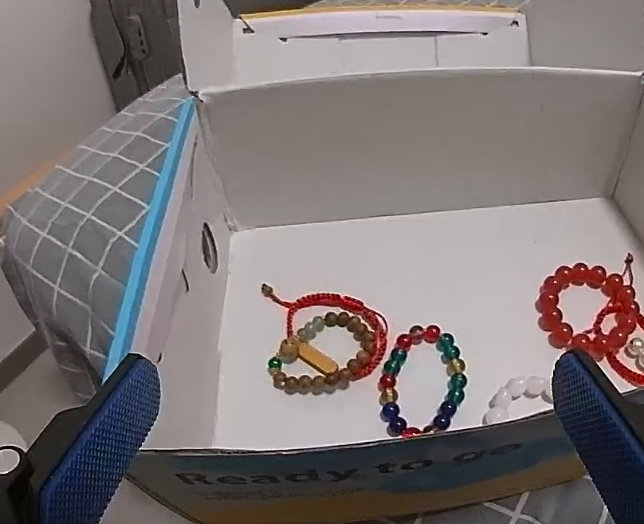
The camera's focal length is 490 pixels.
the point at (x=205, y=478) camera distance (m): 0.165
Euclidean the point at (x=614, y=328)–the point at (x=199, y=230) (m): 0.278
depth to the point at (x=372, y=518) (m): 0.226
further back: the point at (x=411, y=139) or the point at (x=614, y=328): point at (x=411, y=139)
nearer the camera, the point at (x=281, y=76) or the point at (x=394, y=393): point at (x=394, y=393)
